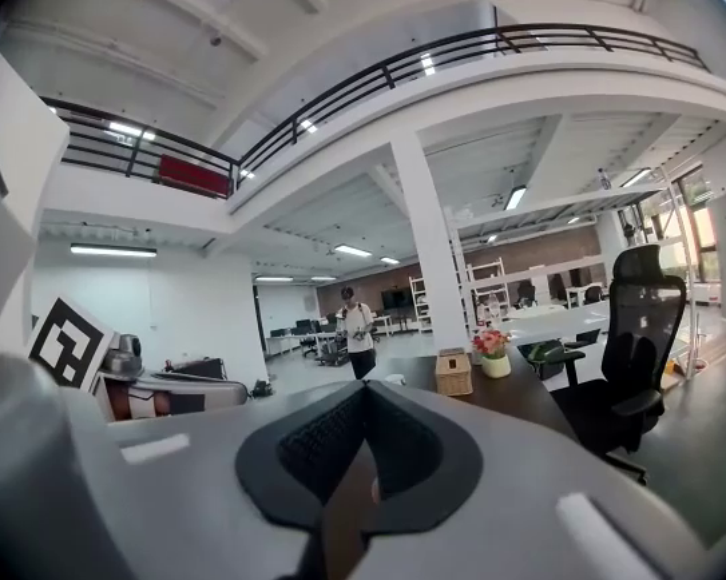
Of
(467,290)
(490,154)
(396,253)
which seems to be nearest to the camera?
(467,290)

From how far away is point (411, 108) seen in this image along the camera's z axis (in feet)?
3.555

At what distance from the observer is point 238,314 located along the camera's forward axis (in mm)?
3131

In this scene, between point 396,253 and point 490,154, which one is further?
point 396,253

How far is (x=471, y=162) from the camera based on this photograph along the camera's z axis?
1.777 meters

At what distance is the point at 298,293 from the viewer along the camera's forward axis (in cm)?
477.6

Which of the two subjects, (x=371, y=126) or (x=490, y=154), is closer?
(x=371, y=126)

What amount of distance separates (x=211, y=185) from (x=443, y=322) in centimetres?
309.7

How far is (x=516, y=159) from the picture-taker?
1.689 m

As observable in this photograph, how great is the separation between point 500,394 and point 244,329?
11.990 feet

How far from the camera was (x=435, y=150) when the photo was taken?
1587 millimetres

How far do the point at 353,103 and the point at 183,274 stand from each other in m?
3.131

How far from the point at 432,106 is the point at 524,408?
1.677 meters

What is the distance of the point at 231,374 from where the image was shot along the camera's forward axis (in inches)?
110.46

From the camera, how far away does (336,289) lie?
478.9 cm

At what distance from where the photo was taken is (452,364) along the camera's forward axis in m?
0.681

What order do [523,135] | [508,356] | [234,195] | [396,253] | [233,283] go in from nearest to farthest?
[508,356], [523,135], [234,195], [233,283], [396,253]

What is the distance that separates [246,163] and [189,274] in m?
1.813

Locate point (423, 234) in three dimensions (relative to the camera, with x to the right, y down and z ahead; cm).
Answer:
(35.7, -33.1, 113.8)

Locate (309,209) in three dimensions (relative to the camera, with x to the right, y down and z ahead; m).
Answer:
(-0.685, -1.028, 2.414)

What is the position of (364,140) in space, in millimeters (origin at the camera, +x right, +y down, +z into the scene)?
(3, -1084, 1260)

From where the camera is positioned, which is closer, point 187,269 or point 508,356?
point 508,356

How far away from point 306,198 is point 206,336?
8.380ft
